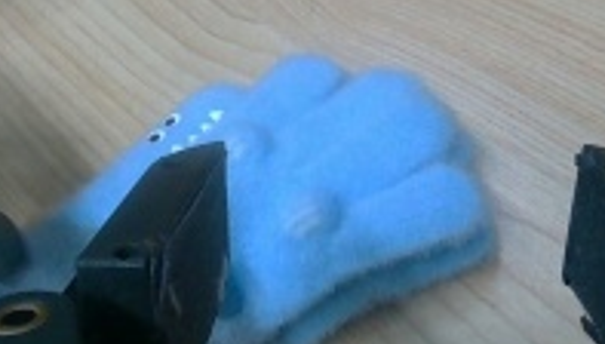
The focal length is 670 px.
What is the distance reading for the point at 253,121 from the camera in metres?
0.182

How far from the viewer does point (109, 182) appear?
0.580 ft

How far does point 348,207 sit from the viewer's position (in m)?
0.151

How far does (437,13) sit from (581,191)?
0.397 ft

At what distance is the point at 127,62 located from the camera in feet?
0.745

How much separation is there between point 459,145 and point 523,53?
40 millimetres

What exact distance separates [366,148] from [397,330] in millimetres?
44

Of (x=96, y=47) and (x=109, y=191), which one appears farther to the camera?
(x=96, y=47)

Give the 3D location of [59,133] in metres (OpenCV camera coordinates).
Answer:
(-0.077, -0.012, 0.217)

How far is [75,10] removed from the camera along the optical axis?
0.824ft

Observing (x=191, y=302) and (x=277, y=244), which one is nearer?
(x=191, y=302)

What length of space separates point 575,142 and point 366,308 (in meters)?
0.068

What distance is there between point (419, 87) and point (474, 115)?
0.68 inches

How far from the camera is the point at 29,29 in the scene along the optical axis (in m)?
0.252

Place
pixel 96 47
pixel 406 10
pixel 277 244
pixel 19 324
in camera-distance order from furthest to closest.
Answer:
pixel 96 47, pixel 406 10, pixel 277 244, pixel 19 324

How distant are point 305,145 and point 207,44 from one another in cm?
7.0

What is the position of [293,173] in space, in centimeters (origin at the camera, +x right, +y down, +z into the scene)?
(-0.2, 0.0, 16.6)

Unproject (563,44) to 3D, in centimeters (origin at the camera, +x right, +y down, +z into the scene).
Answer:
(7.4, -3.6, 18.4)

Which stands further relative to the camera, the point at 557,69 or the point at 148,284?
the point at 557,69

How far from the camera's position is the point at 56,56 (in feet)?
0.783

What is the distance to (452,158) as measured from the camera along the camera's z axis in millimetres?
163

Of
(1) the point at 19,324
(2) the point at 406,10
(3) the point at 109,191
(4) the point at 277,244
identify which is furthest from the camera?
(2) the point at 406,10

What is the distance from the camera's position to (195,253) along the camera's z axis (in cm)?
8.4
